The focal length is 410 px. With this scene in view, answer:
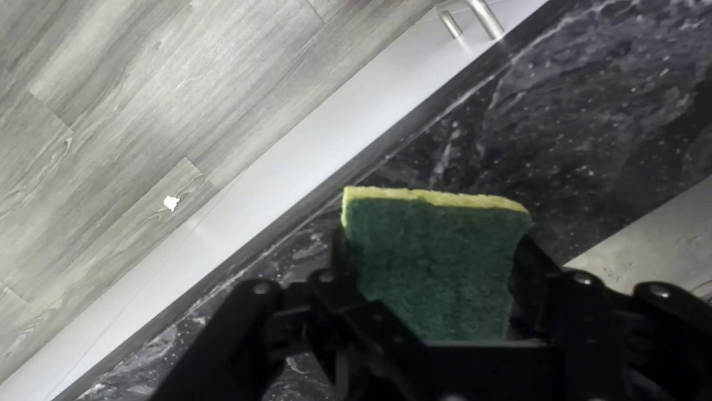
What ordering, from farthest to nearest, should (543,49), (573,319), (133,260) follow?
(133,260), (543,49), (573,319)

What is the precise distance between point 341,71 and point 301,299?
0.98 m

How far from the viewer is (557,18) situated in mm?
143

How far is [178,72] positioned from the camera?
1048mm

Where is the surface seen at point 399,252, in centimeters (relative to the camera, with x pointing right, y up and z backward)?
(1.6, -1.8, -15.1)

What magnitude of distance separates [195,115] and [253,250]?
1018 millimetres

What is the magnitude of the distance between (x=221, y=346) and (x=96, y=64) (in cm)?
121.4

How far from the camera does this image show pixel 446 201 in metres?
0.14

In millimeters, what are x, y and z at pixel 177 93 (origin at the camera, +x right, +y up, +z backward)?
(-468, 286, -1071)

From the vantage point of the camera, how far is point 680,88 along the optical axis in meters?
0.15

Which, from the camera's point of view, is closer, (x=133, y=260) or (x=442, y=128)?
(x=442, y=128)

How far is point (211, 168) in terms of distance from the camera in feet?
3.76

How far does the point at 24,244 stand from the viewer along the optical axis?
4.217 ft

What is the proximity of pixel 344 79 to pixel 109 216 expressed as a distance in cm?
81.5

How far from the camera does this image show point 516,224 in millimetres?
147

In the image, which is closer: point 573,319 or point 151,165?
point 573,319

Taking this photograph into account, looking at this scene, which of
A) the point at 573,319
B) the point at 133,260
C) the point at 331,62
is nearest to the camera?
the point at 573,319

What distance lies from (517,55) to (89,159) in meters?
1.30

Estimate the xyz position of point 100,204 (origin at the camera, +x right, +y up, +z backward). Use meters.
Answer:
(-0.758, -0.005, -1.213)

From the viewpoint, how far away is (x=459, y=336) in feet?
0.55

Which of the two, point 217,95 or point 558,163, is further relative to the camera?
point 217,95

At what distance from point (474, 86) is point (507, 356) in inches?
3.90

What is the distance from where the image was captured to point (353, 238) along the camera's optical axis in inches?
5.86
